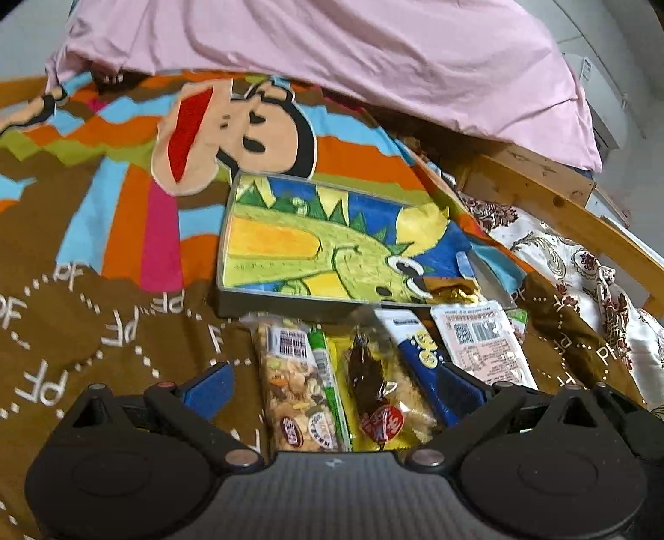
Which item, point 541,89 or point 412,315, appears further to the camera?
point 541,89

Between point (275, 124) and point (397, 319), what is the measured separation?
439 mm

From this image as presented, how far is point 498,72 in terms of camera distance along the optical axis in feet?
2.046

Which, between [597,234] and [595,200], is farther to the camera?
[595,200]

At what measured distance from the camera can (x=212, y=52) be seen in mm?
558

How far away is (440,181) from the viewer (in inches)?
23.55

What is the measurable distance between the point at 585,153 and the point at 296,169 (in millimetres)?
836

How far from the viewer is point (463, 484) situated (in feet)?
0.155

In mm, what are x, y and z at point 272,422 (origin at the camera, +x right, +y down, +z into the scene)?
(-31, 80, 151)

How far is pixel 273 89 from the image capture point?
572 mm

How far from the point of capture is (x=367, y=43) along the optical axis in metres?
0.610

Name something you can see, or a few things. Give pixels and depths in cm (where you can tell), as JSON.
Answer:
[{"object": "thin green stick", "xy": [328, 377]}, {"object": "brown-and-yellow cake packet", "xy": [375, 394], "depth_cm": 20.1}, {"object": "shallow tray", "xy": [289, 304], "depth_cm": 27.2}, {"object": "pink quilt", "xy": [354, 55], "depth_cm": 62.0}, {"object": "brown cartoon-print bedspread", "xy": [97, 317], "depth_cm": 17.3}, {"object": "nut bar", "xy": [294, 385], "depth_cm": 17.7}]

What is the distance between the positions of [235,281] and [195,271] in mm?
49

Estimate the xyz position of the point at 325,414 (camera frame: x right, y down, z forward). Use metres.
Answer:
(-0.004, 0.081, 0.166)

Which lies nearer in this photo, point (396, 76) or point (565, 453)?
point (565, 453)

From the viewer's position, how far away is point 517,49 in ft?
1.921

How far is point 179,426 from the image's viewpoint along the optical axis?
6.7 cm

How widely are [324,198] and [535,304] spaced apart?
35.7cm
